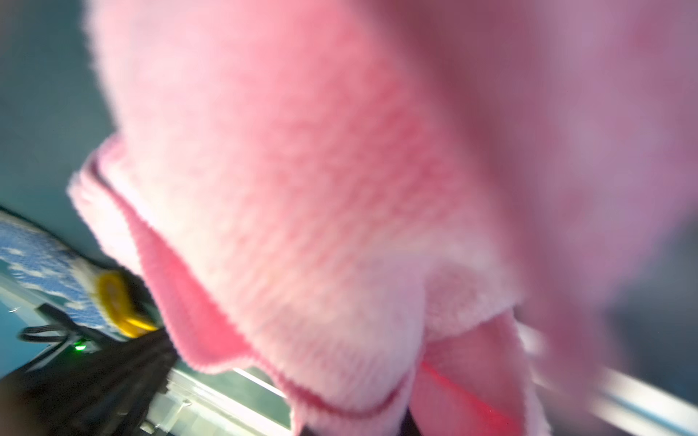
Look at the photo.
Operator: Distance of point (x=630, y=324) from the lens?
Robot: 0.068 metres
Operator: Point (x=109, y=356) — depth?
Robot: 0.128 metres
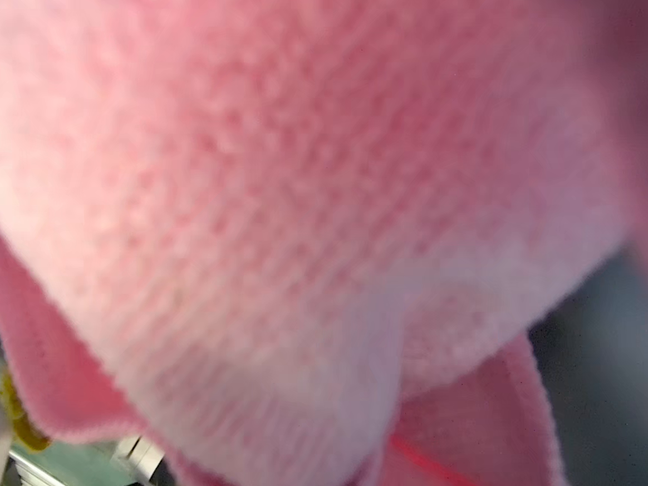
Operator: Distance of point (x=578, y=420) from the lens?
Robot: 0.093 metres
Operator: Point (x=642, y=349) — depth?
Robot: 0.079 metres
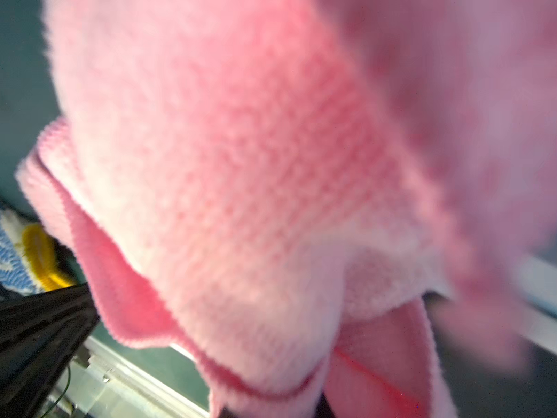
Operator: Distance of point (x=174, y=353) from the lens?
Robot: 0.195 metres
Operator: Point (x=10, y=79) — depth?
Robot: 0.090 metres
